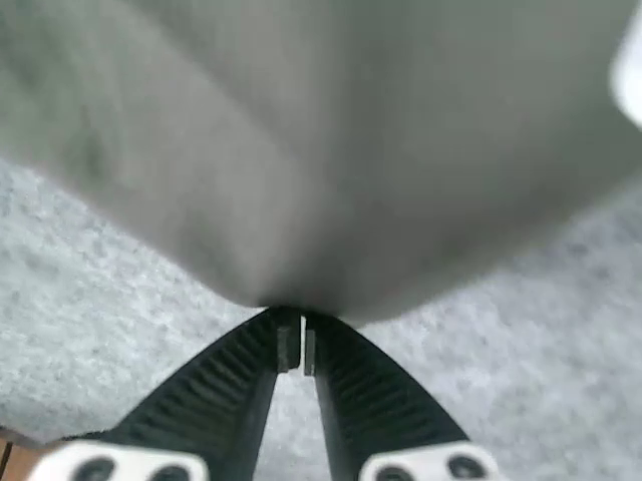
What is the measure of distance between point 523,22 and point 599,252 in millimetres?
63

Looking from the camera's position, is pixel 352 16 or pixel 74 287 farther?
pixel 74 287

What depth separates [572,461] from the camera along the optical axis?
0.591ft

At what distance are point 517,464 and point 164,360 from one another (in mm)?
149

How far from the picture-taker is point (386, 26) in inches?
3.34

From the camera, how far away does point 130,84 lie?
9.9 centimetres

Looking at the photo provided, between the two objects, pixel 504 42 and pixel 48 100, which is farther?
pixel 48 100

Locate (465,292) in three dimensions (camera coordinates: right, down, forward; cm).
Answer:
(3.9, 1.5, 13.0)

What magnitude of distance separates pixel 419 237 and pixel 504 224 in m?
0.021

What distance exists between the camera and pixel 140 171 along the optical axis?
4.42 inches

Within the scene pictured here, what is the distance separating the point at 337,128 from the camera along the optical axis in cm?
9.9

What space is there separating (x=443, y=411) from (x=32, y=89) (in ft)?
0.375

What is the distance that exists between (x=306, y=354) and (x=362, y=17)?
3.24 inches

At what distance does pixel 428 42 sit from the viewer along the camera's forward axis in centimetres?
8.6

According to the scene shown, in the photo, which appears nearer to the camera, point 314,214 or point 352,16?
point 352,16

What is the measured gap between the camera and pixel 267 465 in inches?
8.75

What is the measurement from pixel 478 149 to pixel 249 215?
0.189ft

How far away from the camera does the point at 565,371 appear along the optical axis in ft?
0.476

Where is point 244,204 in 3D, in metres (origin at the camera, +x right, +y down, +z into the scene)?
(-0.022, -0.009, 0.115)

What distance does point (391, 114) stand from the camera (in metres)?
0.096

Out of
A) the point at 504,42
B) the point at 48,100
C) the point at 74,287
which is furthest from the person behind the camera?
the point at 74,287

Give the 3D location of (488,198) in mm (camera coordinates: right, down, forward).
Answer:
(37, -10, 105)

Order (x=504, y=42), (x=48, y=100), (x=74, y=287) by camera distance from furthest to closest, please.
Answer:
(x=74, y=287)
(x=48, y=100)
(x=504, y=42)
